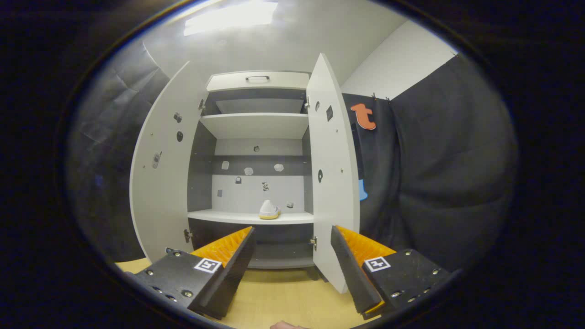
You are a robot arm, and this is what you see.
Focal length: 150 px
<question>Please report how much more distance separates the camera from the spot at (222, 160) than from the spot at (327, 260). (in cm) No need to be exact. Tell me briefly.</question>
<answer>I'd say 45 centimetres.</answer>
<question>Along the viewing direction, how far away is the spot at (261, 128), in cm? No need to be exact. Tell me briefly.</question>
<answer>It's 71 centimetres away.</answer>
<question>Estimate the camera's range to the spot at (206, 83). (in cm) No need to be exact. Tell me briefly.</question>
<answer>55 centimetres.</answer>
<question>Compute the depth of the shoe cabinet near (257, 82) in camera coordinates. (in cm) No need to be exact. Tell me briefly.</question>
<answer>Looks like 60 centimetres.</answer>
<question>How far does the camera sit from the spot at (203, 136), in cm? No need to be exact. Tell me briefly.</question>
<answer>About 62 centimetres.</answer>
